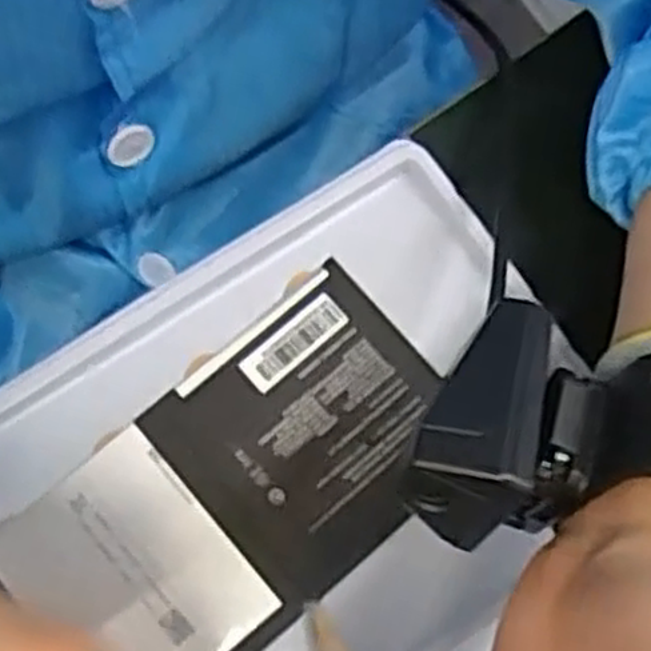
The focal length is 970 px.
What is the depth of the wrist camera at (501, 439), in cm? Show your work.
Opposite edges: (502, 299), (501, 527)
Physical size ≈ 6.1 cm
Size in the image = √((502 − 501)² + (527 − 299)²) = 228 px
Depth = focal length × physical size ÷ size in the image = 970 × 6.1 ÷ 228 = 26.0 cm
